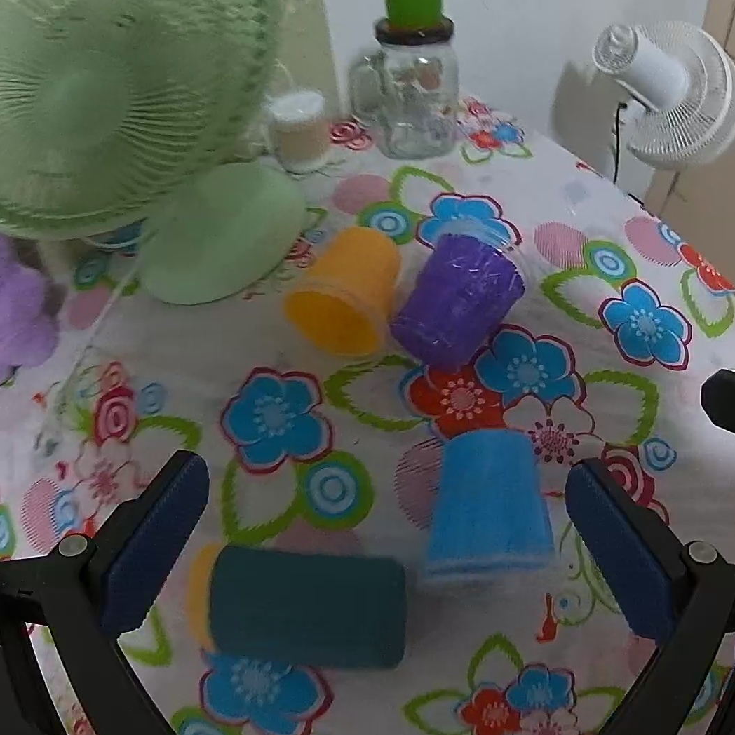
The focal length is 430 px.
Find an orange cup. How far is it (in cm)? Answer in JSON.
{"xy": [346, 291], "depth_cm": 25.0}
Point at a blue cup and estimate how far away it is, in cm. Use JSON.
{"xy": [489, 508], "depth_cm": 18.6}
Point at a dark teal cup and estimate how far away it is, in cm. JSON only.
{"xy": [307, 607], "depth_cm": 17.3}
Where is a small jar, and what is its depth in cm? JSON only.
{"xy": [300, 130], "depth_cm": 38.1}
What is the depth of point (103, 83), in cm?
14.0
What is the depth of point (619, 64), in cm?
48.6
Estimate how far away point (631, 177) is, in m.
1.164
